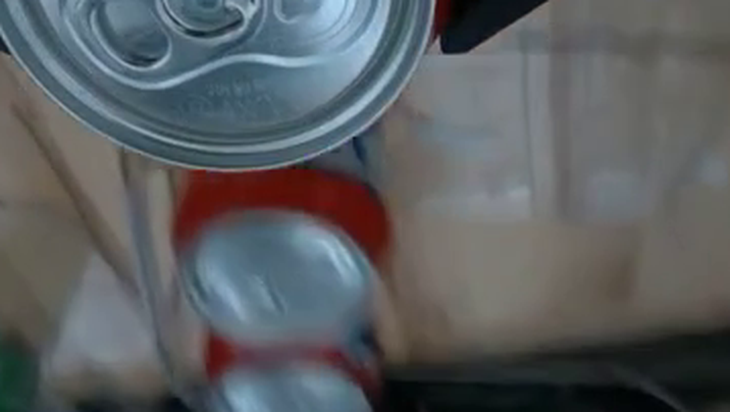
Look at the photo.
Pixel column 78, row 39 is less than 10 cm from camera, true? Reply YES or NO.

YES

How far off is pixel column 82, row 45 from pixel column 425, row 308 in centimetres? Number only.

35.7

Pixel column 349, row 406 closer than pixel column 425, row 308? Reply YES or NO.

YES

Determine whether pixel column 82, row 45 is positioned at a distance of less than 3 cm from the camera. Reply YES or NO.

NO

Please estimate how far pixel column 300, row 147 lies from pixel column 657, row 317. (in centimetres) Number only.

40.0

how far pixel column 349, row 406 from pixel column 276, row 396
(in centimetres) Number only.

2.5

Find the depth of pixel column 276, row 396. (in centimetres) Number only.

23.0

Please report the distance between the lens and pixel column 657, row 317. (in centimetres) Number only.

43.9

